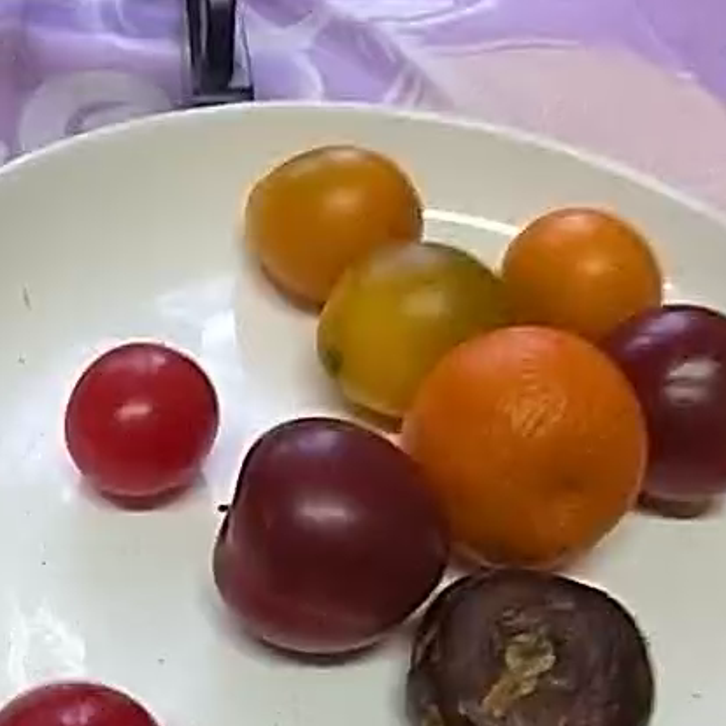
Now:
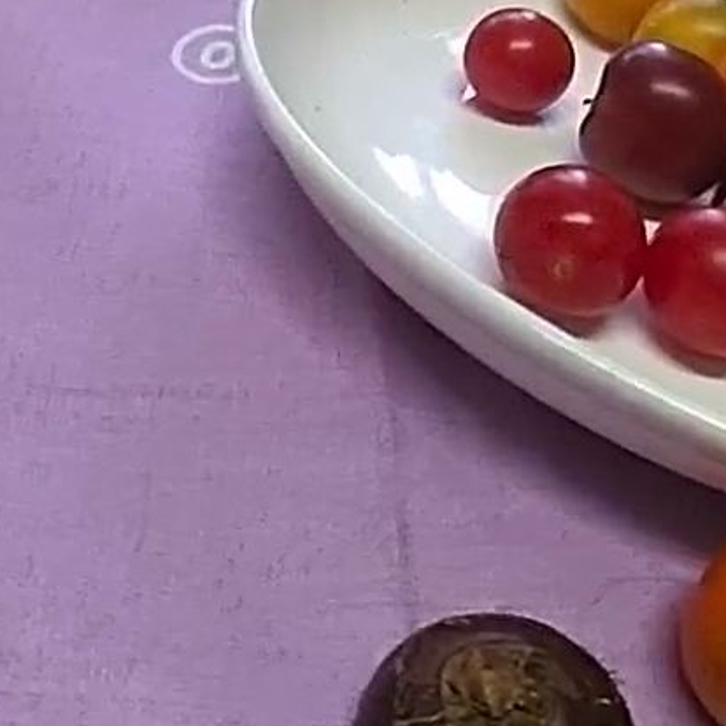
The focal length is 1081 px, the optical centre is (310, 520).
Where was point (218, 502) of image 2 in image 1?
out of view
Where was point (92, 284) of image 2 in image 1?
out of view
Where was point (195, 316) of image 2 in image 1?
out of view
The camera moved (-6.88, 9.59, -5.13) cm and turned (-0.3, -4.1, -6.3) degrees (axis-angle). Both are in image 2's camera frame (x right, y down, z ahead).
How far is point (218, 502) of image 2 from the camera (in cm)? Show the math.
Same point in image 1: out of view, so can't triangulate
Estimated depth ≈ 18.2 cm
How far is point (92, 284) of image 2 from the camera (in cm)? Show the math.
Same point in image 1: out of view, so can't triangulate
Estimated depth ≈ 20.9 cm
